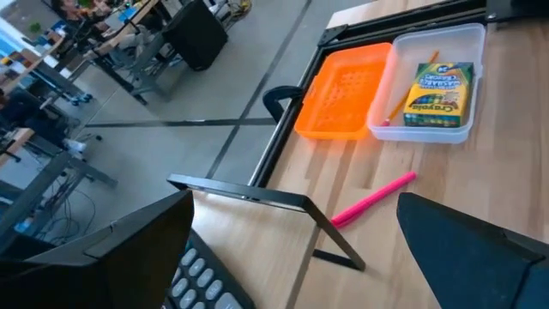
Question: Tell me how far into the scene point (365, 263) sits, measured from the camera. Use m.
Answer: Point (365, 263) sits about 0.343m away.

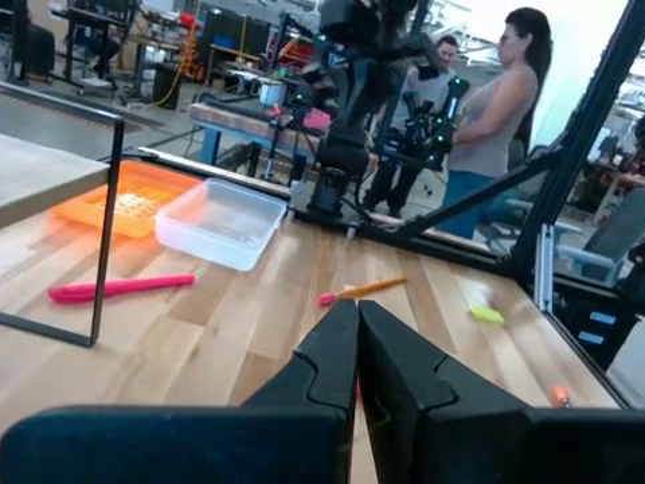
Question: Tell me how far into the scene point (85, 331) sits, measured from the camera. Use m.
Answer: Point (85, 331) sits about 0.358m away.

